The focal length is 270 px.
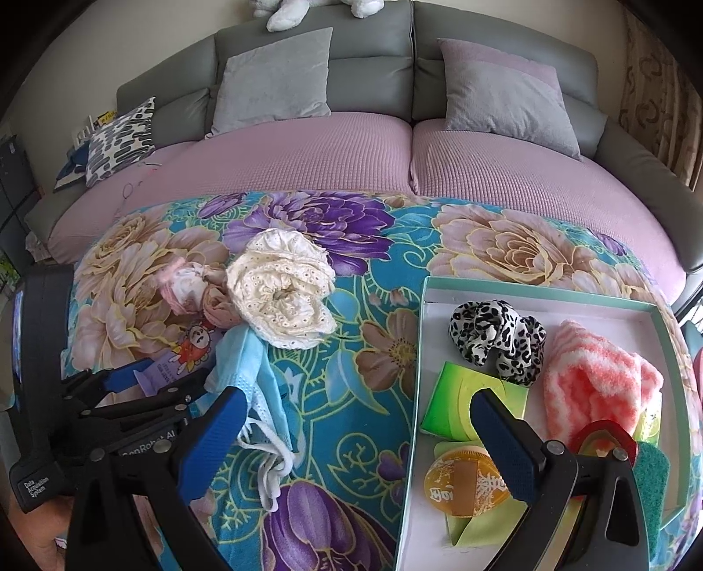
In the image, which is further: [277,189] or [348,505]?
[277,189]

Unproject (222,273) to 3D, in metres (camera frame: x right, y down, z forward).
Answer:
(-0.115, -0.032, 0.213)

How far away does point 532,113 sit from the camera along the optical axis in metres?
0.447

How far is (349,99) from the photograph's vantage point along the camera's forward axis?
0.653 metres

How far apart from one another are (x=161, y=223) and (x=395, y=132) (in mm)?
566

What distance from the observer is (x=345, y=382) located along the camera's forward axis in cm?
18.8

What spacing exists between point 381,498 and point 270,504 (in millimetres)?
73

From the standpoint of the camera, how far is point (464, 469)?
116mm

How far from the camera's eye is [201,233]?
30.7cm

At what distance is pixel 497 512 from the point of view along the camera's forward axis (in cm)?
11.6

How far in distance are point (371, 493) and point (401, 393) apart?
73 mm

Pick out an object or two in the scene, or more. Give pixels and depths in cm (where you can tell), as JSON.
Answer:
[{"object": "green-rimmed tray", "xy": [540, 294], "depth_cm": 19.1}, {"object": "pink striped fluffy cloth", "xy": [602, 387]}, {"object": "leopard-print cloth", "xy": [496, 340], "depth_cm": 15.2}]

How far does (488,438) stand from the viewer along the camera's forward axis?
0.088 metres

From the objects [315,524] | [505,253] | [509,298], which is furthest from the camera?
[505,253]

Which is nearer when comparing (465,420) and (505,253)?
(465,420)

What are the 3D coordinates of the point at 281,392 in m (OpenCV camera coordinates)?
(-0.054, 0.060, 0.185)

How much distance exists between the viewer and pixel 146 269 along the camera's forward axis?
10.78 inches

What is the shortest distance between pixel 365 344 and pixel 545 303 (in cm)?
16.1
